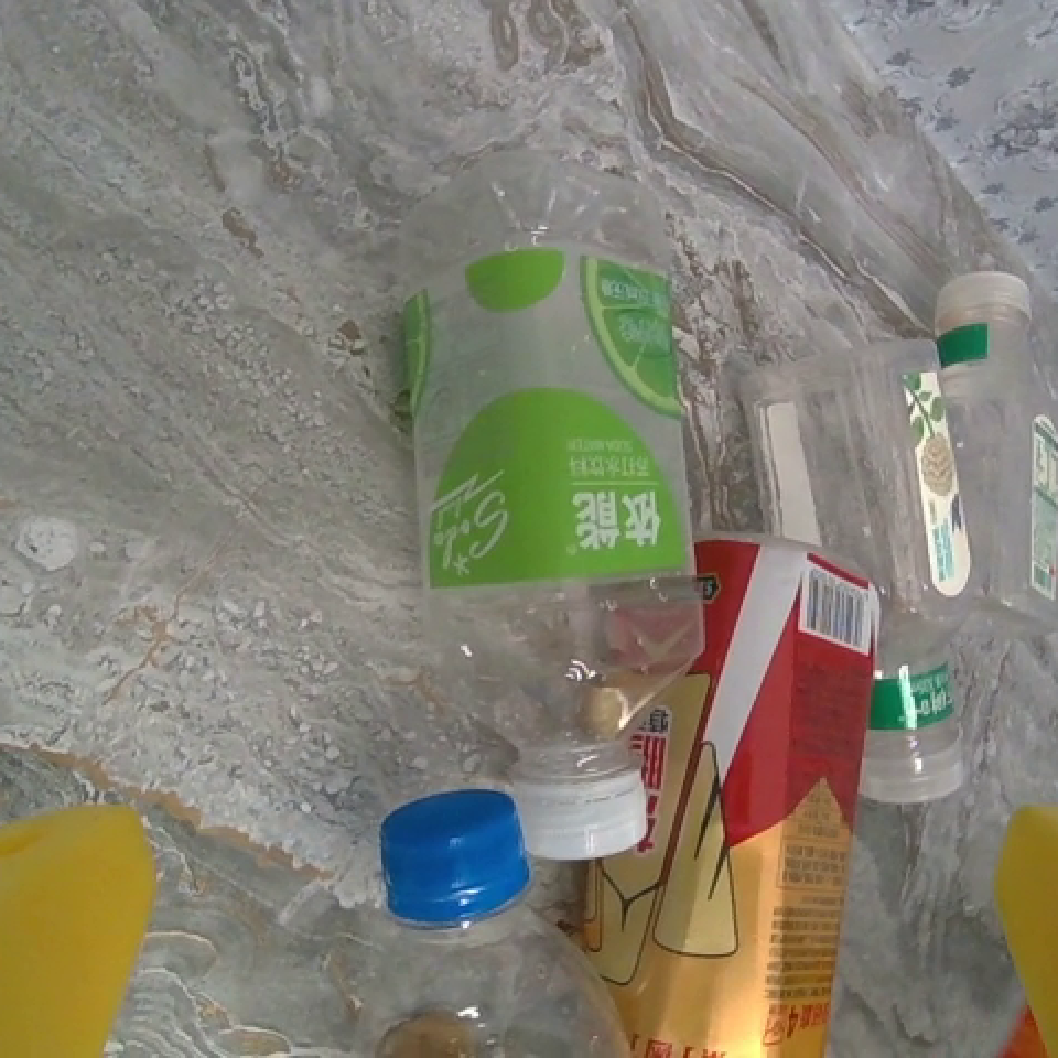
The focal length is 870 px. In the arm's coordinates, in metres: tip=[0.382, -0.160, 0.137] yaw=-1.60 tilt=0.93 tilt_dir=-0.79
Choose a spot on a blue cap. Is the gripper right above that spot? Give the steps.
Blue cap: at (452, 847)
Spot straight below the gripper: (183, 769)
Gap right in the image: about 0.037 m
Gap up in the image: about -0.014 m
Image right, in the arm's axes = (cos(yaw), sin(yaw)) = (cos(-1.60), sin(-1.60)) = (-0.029, -1.000)
Image up, in the arm's axes = (-sin(yaw), cos(yaw)) = (1.000, -0.029)
Move = gap right * image right + gap up * image up = 0.037 * (-0.029, -1.000) + (-0.014) * (1.000, -0.029) = (-0.015, -0.037) m
Target = tip + move = (0.382, -0.160) + (-0.015, -0.037) = (0.367, -0.197) m
Length of the move = sqrt((-0.015)^2 + (-0.037)^2) = 0.040 m
Lined up (within 0.02 m)? 0.040 >= 0.02, so no
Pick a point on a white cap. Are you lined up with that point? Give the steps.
White cap: at (576, 816)
Spot straight below the gripper: (183, 769)
Gap right in the image: about 0.075 m
Gap up in the image: about -0.013 m
Image right, in the arm's axes = (cos(yaw), sin(yaw)) = (cos(-1.60), sin(-1.60)) = (-0.029, -1.000)
Image up, in the arm's axes = (-sin(yaw), cos(yaw)) = (1.000, -0.029)
Move = gap right * image right + gap up * image up = 0.075 * (-0.029, -1.000) + (-0.013) * (1.000, -0.029) = (-0.015, -0.075) m
Target = tip + move = (0.382, -0.160) + (-0.015, -0.075) = (0.367, -0.235) m
Length of the move = sqrt((-0.015)^2 + (-0.075)^2) = 0.076 m
Lined up (within 0.02 m)? 0.076 >= 0.02, so no
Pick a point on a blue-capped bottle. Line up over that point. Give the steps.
Blue-capped bottle: at (472, 979)
Spot straight below the gripper: (183, 769)
Gap right in the image: about 0.075 m
Gap up in the image: about -0.057 m
Image right, in the arm's axes = (cos(yaw), sin(yaw)) = (cos(-1.60), sin(-1.60)) = (-0.029, -1.000)
Image up, in the arm's axes = (-sin(yaw), cos(yaw)) = (1.000, -0.029)
Move = gap right * image right + gap up * image up = 0.075 * (-0.029, -1.000) + (-0.057) * (1.000, -0.029) = (-0.059, -0.073) m
Target = tip + move = (0.382, -0.160) + (-0.059, -0.073) = (0.323, -0.233) m
Length of the move = sqrt((-0.059)^2 + (-0.073)^2) = 0.094 m
Lined up before the move (within 0.02 m)? 0.094 >= 0.02, so no
